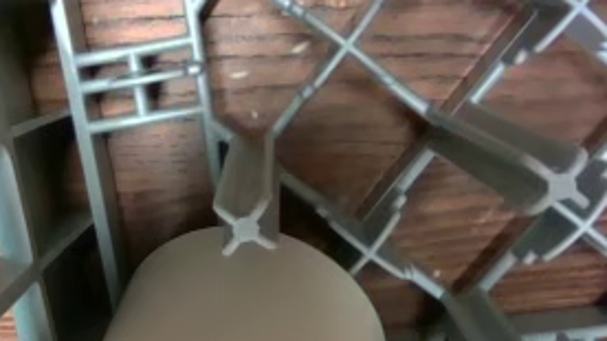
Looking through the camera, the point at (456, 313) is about 8 inches away.
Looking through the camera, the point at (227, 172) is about 6 inches away.
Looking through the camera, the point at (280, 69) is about 8 inches away.
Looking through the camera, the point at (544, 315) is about 9 inches away.
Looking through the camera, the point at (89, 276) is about 8 inches away.
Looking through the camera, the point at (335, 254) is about 9 inches away.
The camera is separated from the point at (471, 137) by 6 inches.
